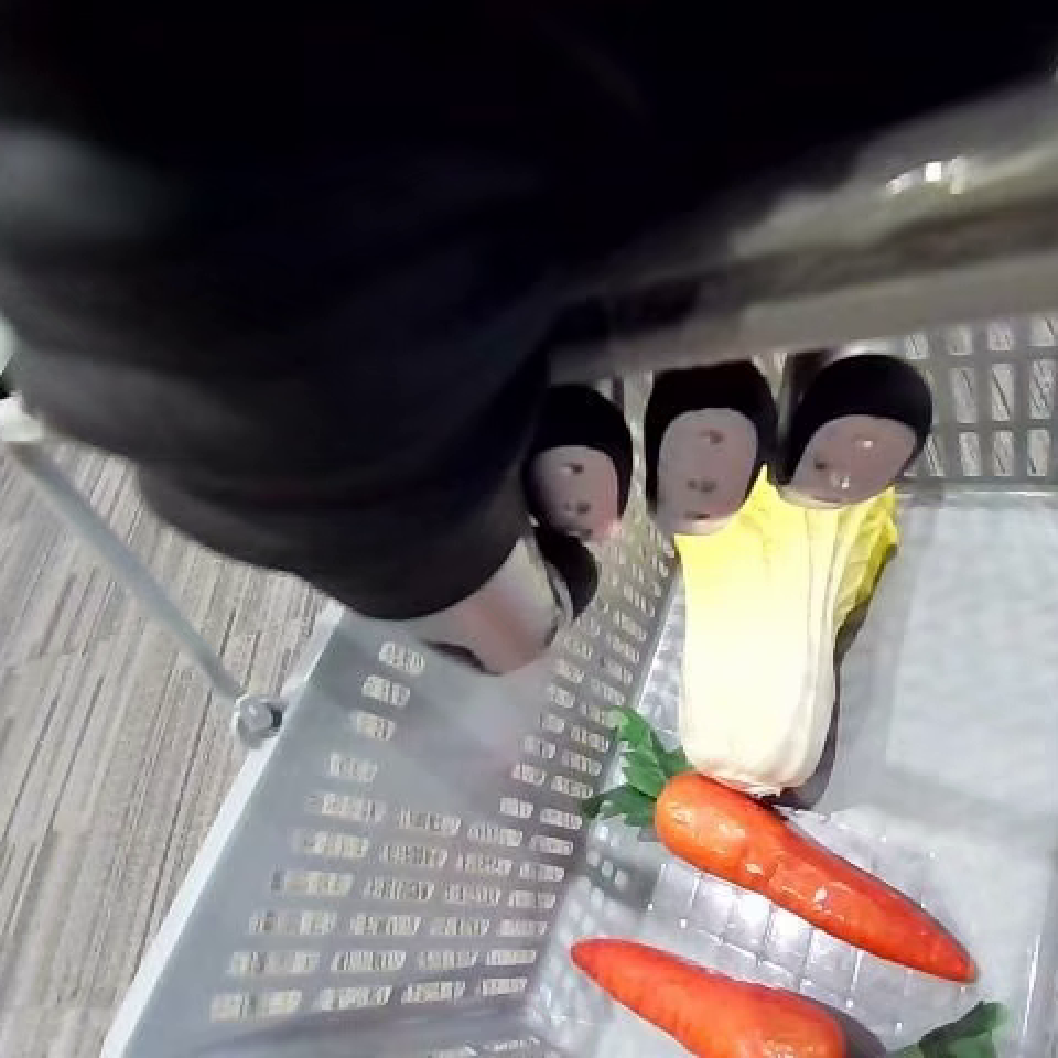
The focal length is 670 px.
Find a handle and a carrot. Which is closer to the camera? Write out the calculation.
Handle: pixel (984, 221), depth ≈ 4.9 cm
Carrot: pixel (805, 871), depth ≈ 27.5 cm
Comparison: 4.9 < 27.5
Closer: handle
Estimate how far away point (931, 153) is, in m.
0.049
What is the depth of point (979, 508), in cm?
32.4
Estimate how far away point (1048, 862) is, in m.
0.257
